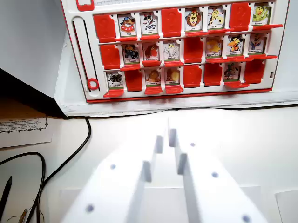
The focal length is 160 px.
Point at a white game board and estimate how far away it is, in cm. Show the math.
Position in the image: (74, 56)
Opposite edges: (73, 51), (280, 51)
Size in pixels = 280 − 73 = 207 px
True size ≈ 31.7 cm
Distance from the camera = focal length × true size ÷ size in pixels = 160 × 31.7 ÷ 207 = 24.5 cm
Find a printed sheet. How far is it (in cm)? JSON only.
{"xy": [23, 130], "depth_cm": 28.7}
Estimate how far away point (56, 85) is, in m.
0.31
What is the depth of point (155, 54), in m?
0.26
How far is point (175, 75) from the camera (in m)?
0.27
